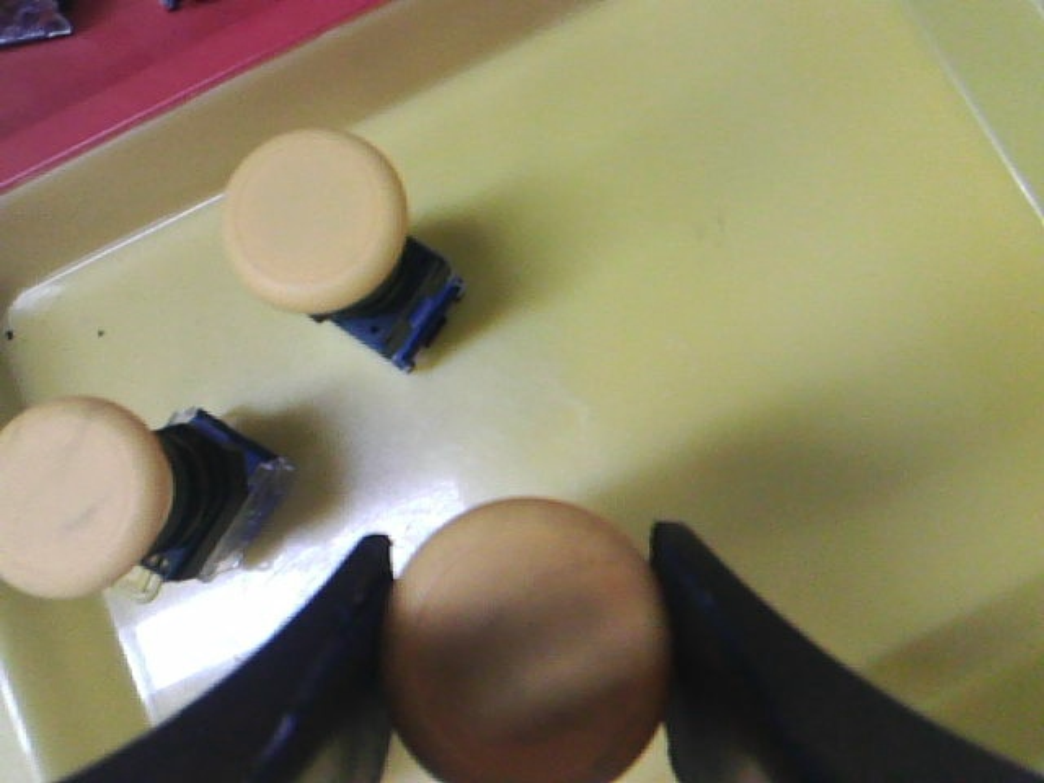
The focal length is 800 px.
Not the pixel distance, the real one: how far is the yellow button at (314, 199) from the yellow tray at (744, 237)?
Approximately 130 mm.
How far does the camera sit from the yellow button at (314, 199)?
Approximately 167 mm.
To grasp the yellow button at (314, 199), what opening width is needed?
Approximately 38 mm.
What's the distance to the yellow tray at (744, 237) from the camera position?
Approximately 238 mm.
